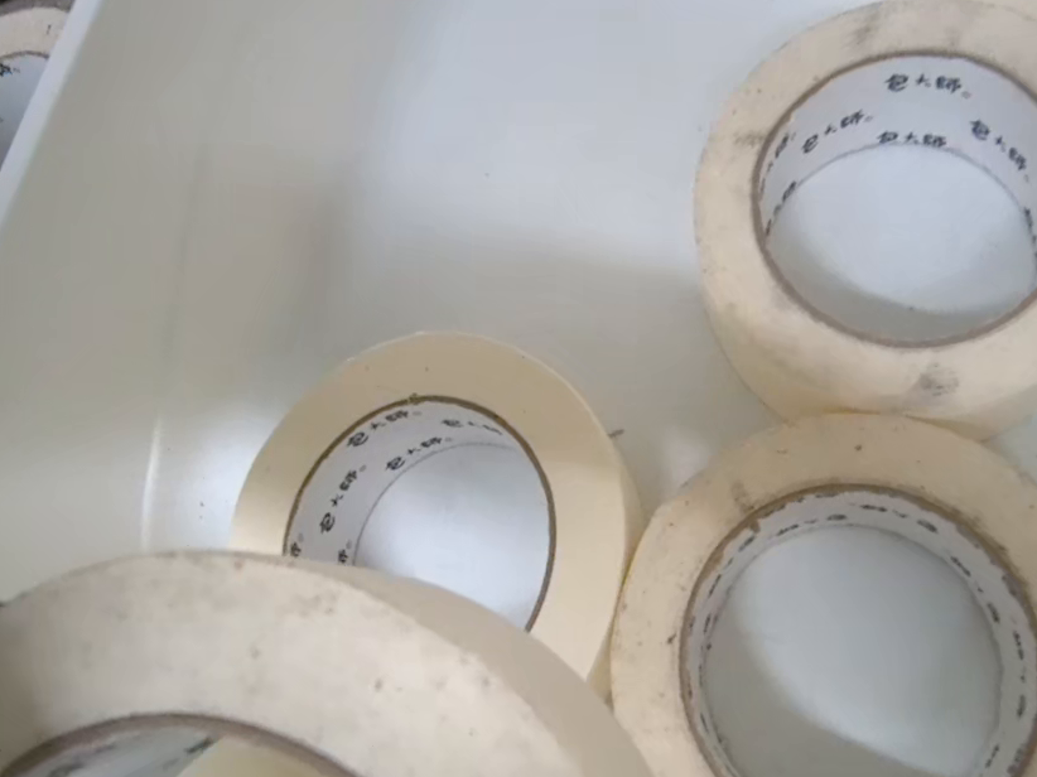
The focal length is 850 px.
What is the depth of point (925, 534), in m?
0.22
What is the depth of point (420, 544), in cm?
27.0
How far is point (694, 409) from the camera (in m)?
0.26
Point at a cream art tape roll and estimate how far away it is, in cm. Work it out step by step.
Pixel: (954, 77)
Edges: (903, 412), (944, 0)
Size in pixels = sqrt((944 - 903)^2 + (412 - 0)^2) = 414 px
Physical size: about 11.1 cm
Distance = focal length * physical size / size in pixels = 850 * 11.1 / 414 = 22.8 cm
